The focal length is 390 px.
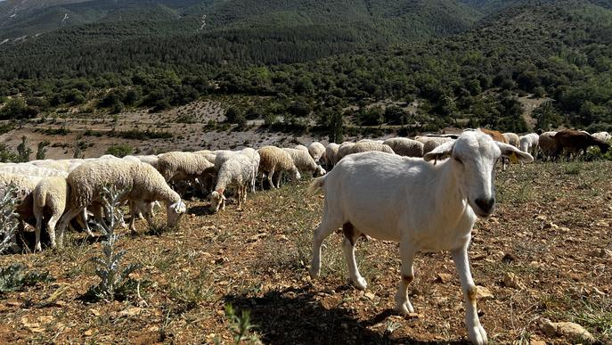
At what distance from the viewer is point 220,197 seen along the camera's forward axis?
33.3 ft

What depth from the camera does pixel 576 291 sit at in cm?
405

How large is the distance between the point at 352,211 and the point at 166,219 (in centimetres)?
662

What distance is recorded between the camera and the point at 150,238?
24.2 ft

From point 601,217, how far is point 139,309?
23.4 ft

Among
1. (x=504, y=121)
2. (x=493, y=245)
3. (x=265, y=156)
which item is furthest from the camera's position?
(x=504, y=121)

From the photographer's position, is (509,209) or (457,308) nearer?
(457,308)

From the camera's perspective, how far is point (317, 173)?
19234mm

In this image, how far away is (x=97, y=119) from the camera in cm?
7838

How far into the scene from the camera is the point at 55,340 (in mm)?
3393

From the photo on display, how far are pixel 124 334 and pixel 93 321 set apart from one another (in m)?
0.43

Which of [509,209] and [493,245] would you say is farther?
[509,209]

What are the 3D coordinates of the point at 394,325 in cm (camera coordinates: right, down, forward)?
(83, 143, 363)

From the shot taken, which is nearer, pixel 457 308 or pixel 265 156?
pixel 457 308

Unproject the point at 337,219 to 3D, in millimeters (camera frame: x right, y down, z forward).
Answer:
(358, 541, 4449)

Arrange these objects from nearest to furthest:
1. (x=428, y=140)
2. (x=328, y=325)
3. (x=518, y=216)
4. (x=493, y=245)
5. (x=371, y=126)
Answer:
(x=328, y=325) < (x=493, y=245) < (x=518, y=216) < (x=428, y=140) < (x=371, y=126)

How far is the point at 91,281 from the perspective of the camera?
15.5 ft

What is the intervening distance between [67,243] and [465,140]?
6964 mm

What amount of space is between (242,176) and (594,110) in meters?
61.1

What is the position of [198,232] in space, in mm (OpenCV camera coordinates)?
(-2117, 1172, 7621)

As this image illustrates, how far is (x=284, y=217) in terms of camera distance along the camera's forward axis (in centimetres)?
815

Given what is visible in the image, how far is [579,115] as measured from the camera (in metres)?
56.3

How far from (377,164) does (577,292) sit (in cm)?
246
